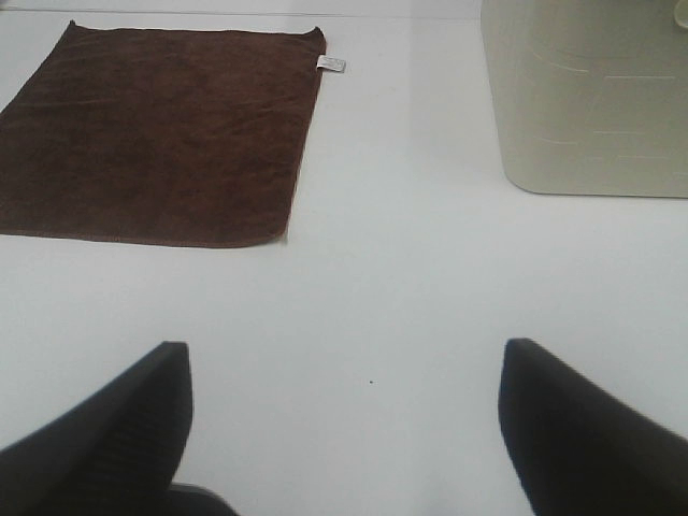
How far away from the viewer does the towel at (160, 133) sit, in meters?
About 0.535 m from the camera.
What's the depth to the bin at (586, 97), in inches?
Depth: 15.1 in.
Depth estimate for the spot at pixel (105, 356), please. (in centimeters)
38.6 cm from the camera.
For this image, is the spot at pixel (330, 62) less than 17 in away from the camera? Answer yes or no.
No
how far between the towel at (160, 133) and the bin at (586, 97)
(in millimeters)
Just about 384 mm.
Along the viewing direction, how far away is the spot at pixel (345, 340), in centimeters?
Around 38.8 cm.
